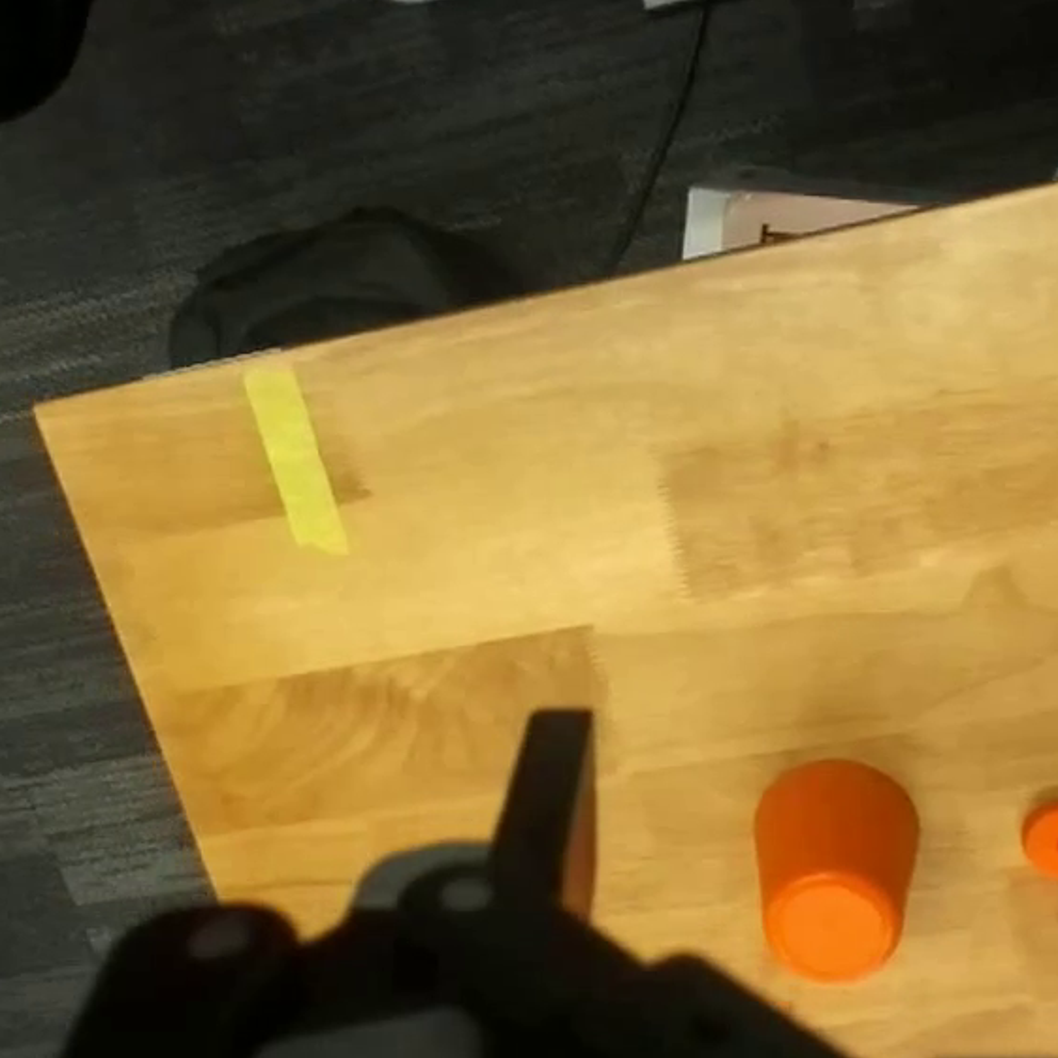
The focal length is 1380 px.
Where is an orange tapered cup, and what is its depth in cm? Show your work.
Pixel: (836, 814)
Opposite edges: (836, 761), (836, 979)
Size in the image = 979 - 761 = 218 px
Physical size ≈ 10.0 cm
Distance = focal length · physical size / size in the image = 1380 · 10.0 / 218 = 63.3 cm
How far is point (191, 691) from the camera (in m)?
0.671
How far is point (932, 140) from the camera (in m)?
1.268
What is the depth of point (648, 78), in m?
1.287
